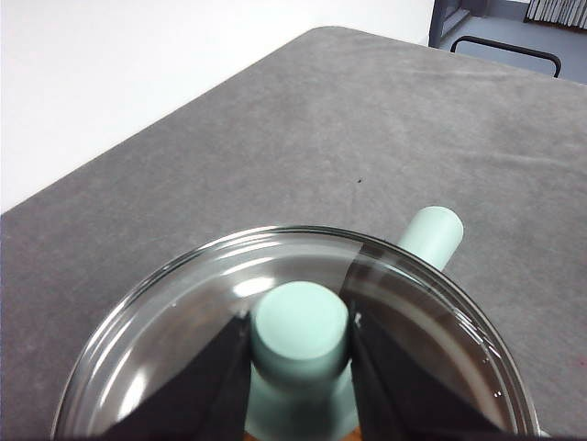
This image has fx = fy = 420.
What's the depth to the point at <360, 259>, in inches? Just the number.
7.5

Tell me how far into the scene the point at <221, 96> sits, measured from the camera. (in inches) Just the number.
23.5

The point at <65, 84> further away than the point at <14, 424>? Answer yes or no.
yes

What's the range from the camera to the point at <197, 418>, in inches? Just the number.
3.0

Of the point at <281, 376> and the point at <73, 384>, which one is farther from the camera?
point at <73, 384>

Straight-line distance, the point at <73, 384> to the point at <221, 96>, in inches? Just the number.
20.0

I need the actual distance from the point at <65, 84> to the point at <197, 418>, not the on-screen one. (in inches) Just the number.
18.3

